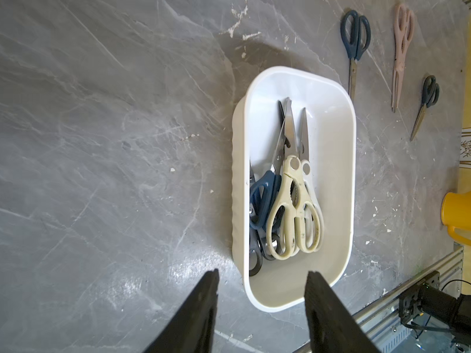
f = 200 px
**After going 20 centimetres forward, am I still short of the navy-handled scissors at (355,49)? True or false?**
True.

**How much left-right adjustment before the fingers are lined up with the navy-handled scissors at (355,49)? I need it in centimeters. Round it. Use a full sentence.**
Measured sideways from the fingers, the position of the navy-handled scissors at (355,49) is 16 centimetres to the right.

**how far is the navy-handled scissors at (355,49) off the gripper line vertically in the hand cam
I need it in centimeters. Round it. Use a full sentence.**
To line the gripper up with the navy-handled scissors at (355,49) in its own frame, it must move 11 centimetres up.

